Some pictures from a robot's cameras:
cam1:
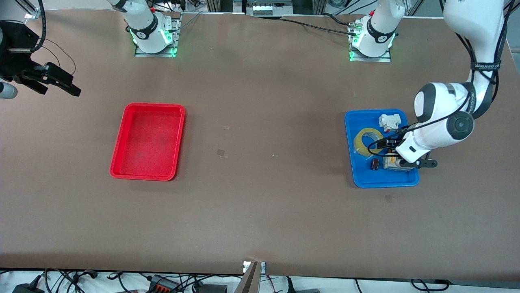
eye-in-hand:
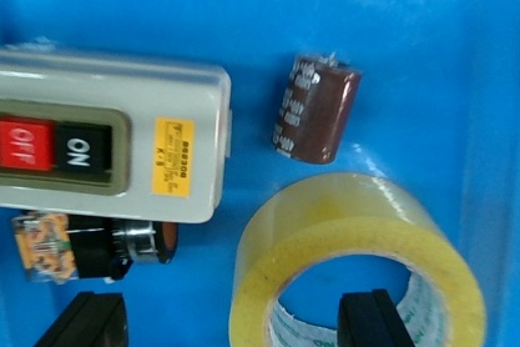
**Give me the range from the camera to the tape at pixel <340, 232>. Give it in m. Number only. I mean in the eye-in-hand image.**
0.196

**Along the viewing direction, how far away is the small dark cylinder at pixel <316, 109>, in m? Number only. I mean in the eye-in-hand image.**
0.204

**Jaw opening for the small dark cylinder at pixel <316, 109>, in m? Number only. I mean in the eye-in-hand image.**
0.029

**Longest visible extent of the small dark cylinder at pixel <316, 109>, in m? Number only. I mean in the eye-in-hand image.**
0.046

